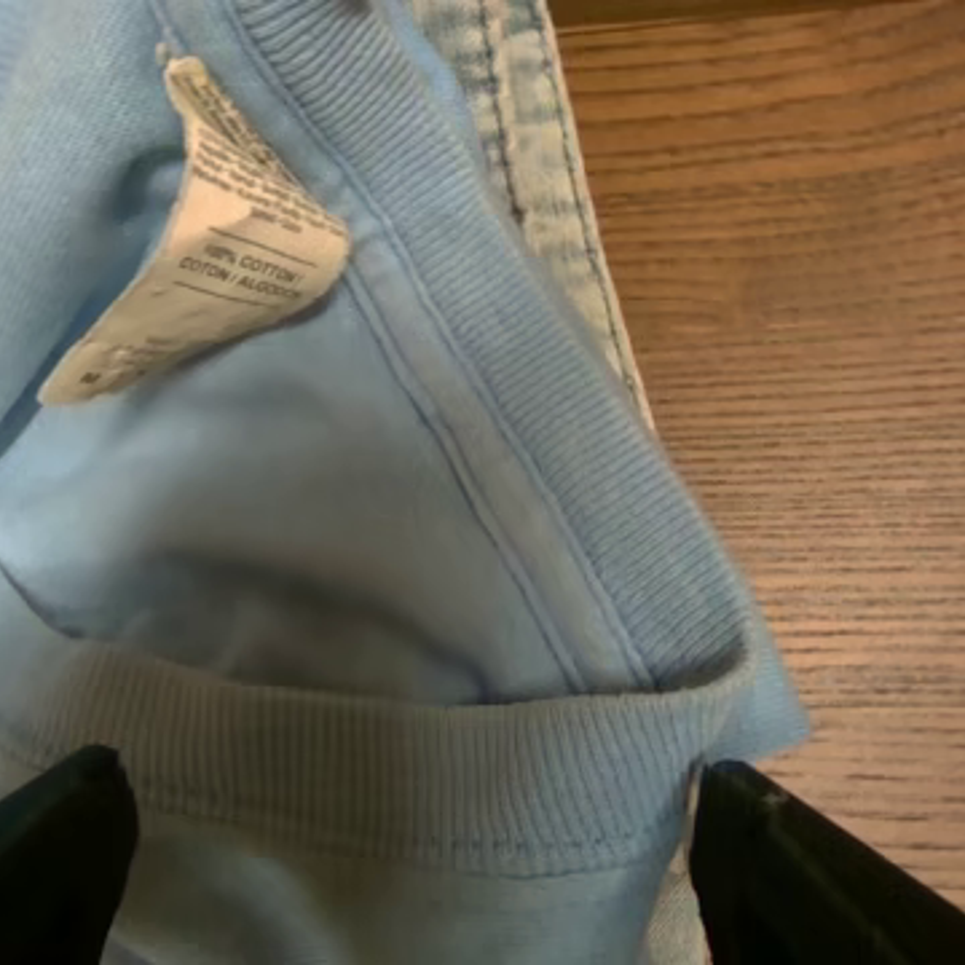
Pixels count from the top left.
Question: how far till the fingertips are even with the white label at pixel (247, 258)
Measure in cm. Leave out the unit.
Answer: 3.8

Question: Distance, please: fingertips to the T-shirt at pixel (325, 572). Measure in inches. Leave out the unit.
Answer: 1.4

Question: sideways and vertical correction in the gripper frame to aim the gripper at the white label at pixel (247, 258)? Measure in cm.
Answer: left by 2.0 and up by 5.0

